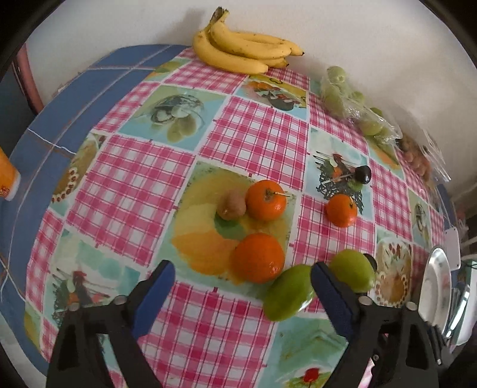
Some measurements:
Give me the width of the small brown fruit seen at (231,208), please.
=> 2.4 centimetres.
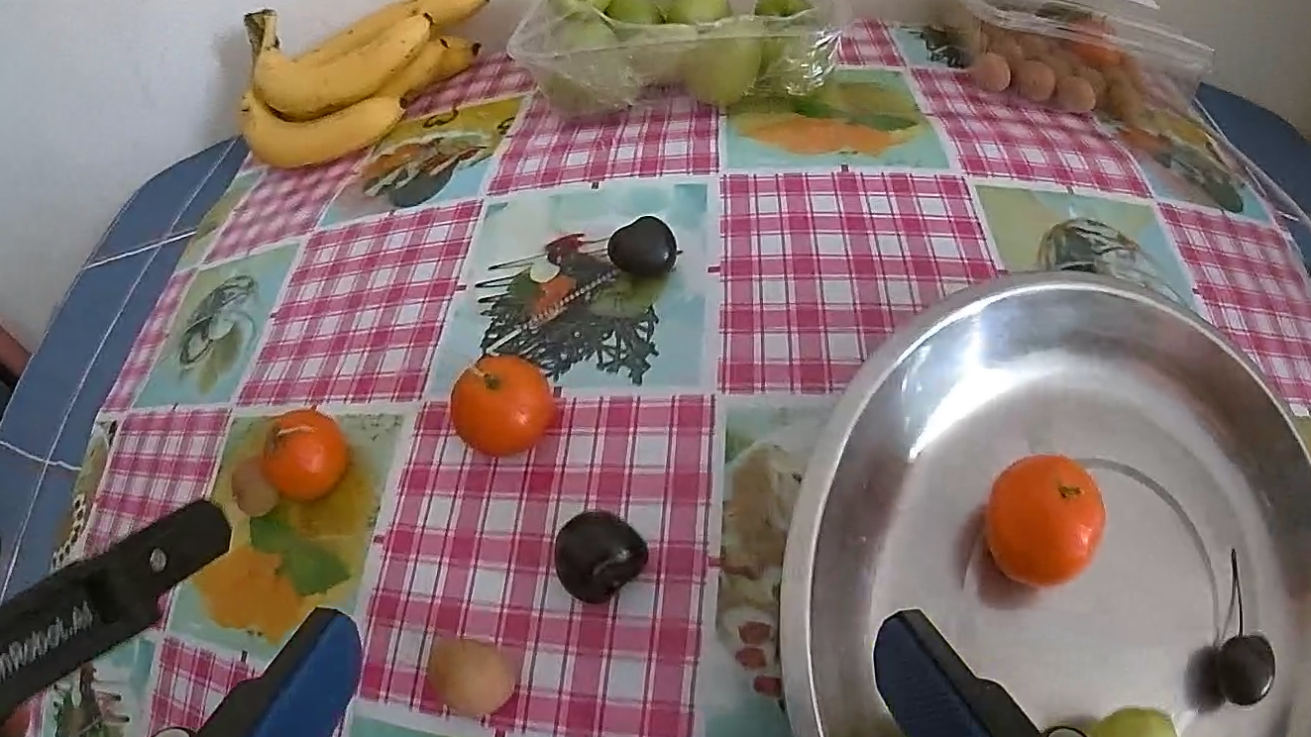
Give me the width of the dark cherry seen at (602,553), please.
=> 2.7 centimetres.
